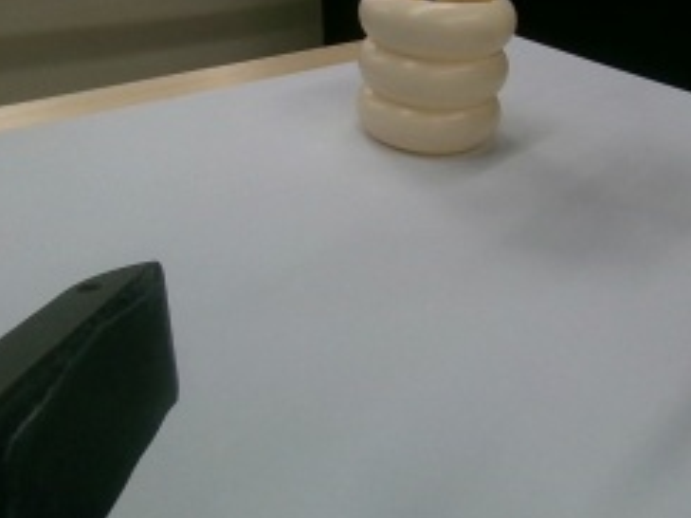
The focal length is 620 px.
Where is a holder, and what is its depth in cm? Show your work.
Position in the image: (439, 61)
Opposite edges: (359, 64), (507, 64)
Size in the image = 507 - 359 = 148 px
Physical size ≈ 9.7 cm
Depth = focal length * physical size / size in the image = 620 * 9.7 / 148 = 40.6 cm
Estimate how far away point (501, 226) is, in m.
0.35
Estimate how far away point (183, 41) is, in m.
1.61
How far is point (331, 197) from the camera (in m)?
0.36
